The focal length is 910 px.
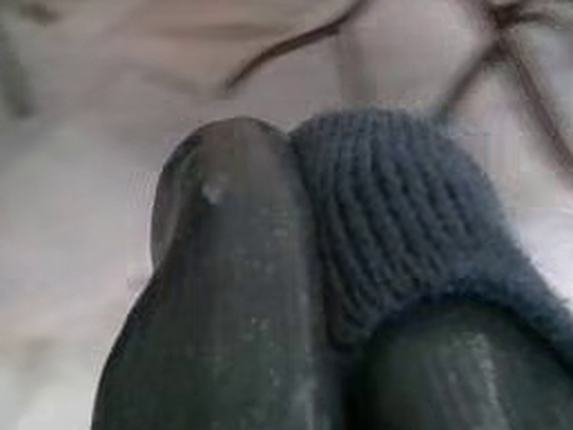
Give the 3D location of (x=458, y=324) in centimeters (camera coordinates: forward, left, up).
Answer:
(6.7, -1.2, -0.8)

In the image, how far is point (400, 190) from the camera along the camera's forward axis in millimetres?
74

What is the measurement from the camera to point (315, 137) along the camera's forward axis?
0.084 m

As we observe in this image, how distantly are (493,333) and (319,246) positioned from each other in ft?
0.049

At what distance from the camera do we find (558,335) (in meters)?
0.068

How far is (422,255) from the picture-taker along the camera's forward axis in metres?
0.069

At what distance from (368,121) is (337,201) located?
12mm

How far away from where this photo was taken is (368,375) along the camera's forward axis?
0.219 feet

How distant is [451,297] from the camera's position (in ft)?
0.226

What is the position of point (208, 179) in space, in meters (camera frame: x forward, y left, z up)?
(0.079, 0.007, 0.003)

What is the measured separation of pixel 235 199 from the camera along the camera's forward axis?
0.075 m

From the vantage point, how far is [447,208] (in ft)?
0.238

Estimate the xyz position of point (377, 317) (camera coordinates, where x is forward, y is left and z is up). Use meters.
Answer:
(0.067, -0.006, -0.007)

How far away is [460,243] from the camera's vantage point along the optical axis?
70 millimetres
